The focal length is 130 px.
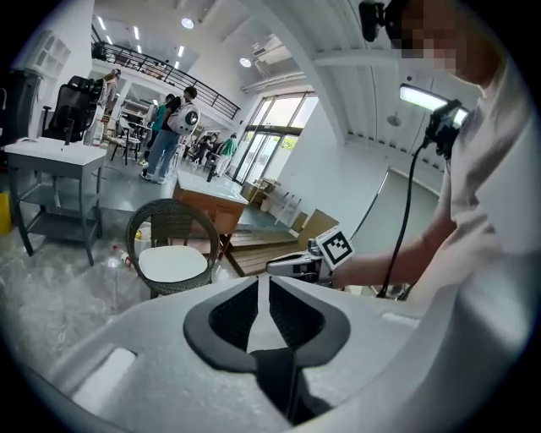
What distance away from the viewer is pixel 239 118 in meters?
5.48

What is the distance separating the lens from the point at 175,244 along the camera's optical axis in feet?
2.67

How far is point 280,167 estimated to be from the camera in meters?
4.09

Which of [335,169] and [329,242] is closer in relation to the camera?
[329,242]

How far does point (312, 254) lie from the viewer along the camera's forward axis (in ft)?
0.87

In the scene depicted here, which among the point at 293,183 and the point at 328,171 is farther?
the point at 293,183

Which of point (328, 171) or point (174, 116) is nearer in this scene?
point (174, 116)

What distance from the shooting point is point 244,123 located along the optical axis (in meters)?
5.34

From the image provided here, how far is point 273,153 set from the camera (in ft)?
14.17

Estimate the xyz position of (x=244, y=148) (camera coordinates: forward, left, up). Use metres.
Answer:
(5.234, 1.042, 2.943)

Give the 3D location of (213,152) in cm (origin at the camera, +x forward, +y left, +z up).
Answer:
(521.3, 248.8, 282.9)

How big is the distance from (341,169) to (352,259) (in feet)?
9.77

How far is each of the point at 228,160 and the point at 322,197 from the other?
402.4cm

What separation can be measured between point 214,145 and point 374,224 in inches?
259.06

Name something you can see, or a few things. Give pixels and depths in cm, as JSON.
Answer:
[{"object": "cushion", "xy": [173, 264], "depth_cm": 62.9}]

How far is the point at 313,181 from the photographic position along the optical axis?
3.02 metres

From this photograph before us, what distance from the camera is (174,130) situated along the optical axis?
50.93 inches

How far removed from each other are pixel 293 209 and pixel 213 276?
88.50 inches
